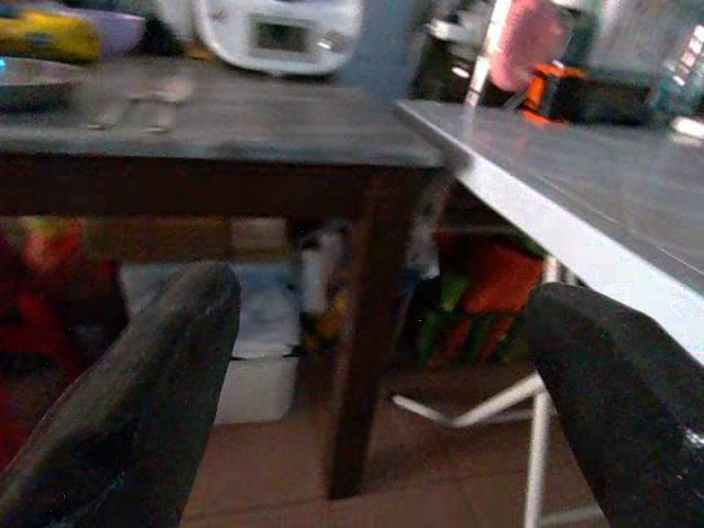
how about the surface at x=667, y=117, is it farther than 400 millimetres from the camera
Answer yes or no.
=> Yes
how much farther is the surface at x=20, y=286 compared to the surface at x=572, y=444
=> 691 millimetres
the surface at x=326, y=261 or the surface at x=288, y=158 nearer to camera
=> The surface at x=288, y=158
How far from the camera would you say the surface at x=354, y=136 is?
=> 498 millimetres
How far from the surface at x=20, y=286 is the surface at x=326, y=261?
=> 570 millimetres
What is the distance between the surface at x=354, y=136 and the surface at x=667, y=117, measured point to point?
=> 681 millimetres
Give an estimate of the distance between the surface at x=572, y=444 and the surface at x=288, y=158.
=> 414 millimetres
